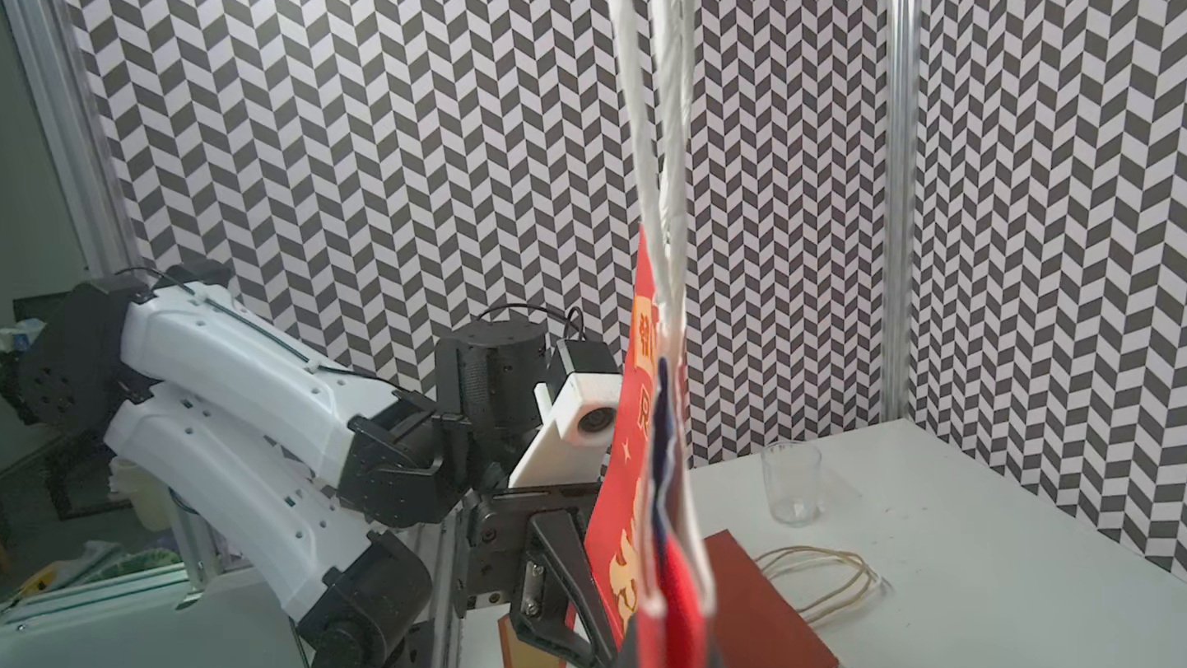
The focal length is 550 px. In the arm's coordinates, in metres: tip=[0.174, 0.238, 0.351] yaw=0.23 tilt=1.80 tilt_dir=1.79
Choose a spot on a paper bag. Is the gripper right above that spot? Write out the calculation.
Paper bag: at (669, 591)
Spot straight below the gripper: (656, 630)
Gap right in the picture ≈ 0.001 m
Gap up in the picture ≈ -0.016 m (as if seen from straight overhead; perspective puts the point's pixel above the landing spot)
Picture right, in the arm's axes = (cos(yaw), sin(yaw)) = (cos(0.23), sin(0.23)) = (0.974, 0.228)
Picture up, in the arm's axes = (-sin(yaw), cos(yaw)) = (-0.228, 0.974)
Move = gap right × picture right + gap up × picture up = 0.001 × (0.974, 0.228) + (-0.016) × (-0.228, 0.974) = (0.005, -0.015) m
Goal = tip + move = (0.174, 0.238) + (0.005, -0.015) = (0.179, 0.223) m
Distance to move = √(0.005² + (-0.015)²) = 0.016 m
Lined up (within 0.02 m)? 0.016 < 0.02, so yes
